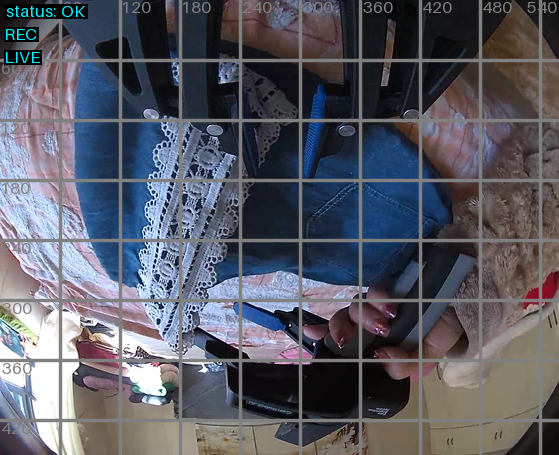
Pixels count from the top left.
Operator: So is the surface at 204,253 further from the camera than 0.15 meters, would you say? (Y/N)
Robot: N
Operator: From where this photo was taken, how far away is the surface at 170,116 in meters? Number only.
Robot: 0.07
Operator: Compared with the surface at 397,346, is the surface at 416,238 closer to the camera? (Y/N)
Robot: N
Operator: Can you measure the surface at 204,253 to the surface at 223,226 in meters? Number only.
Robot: 0.02
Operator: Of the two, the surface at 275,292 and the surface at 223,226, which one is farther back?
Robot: surface at 275,292
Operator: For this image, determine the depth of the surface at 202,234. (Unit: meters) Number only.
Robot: 0.12
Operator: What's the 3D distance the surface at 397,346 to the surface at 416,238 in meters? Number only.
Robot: 0.11
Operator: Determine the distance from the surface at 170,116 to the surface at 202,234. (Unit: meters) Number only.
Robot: 0.07
